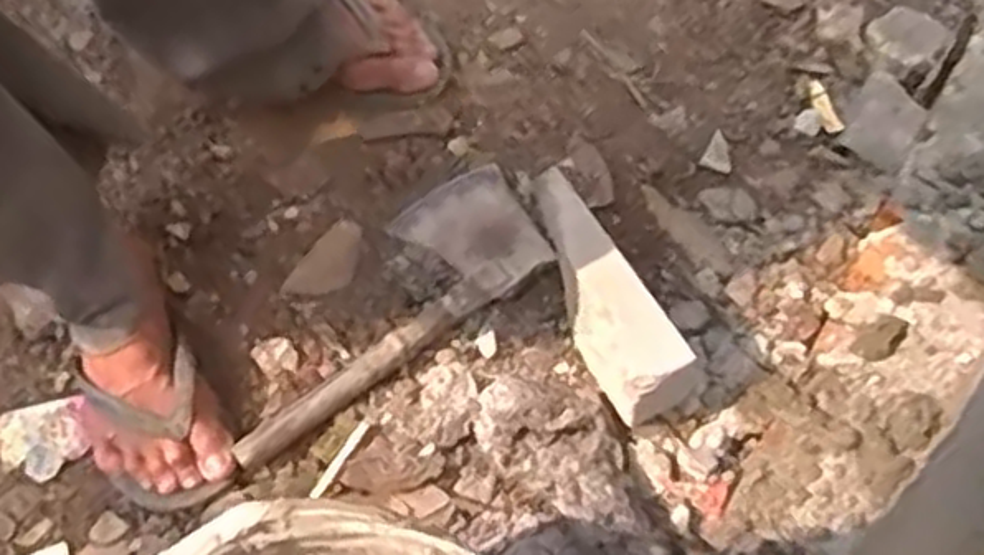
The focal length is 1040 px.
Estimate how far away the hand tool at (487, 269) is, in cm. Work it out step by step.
Edge pixels: (232, 453), (545, 238)
True span parallel to the image plane ≈ 31.8 cm
Span in the image = √((545 - 232)² + (453 - 238)²) = 380 px
Depth = focal length · true span / span in the image = 1040 · 31.8 / 380 = 87.0 cm
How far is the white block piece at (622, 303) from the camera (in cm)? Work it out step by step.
Edge pixels: (534, 178), (686, 399)
True span parallel to the image plane ≈ 21.3 cm
Span in the image = √((686 - 534)² + (399 - 178)²) = 268 px
Depth = focal length · true span / span in the image = 1040 · 21.3 / 268 = 82.7 cm
